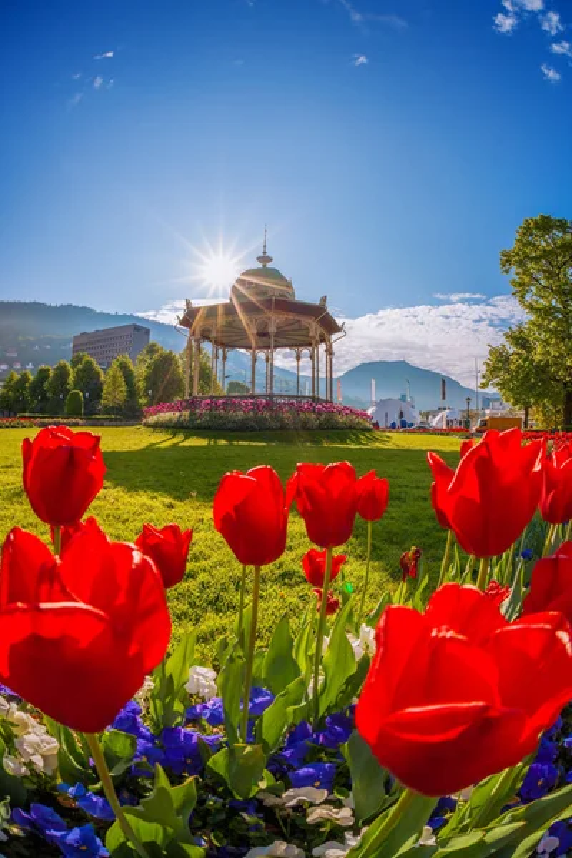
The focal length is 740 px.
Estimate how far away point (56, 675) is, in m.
0.630
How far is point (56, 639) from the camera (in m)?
0.626
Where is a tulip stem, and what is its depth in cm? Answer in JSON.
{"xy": [321, 638], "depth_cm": 76.9}
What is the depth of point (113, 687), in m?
0.631
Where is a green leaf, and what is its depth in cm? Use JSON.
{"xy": [336, 662], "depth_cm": 78.7}
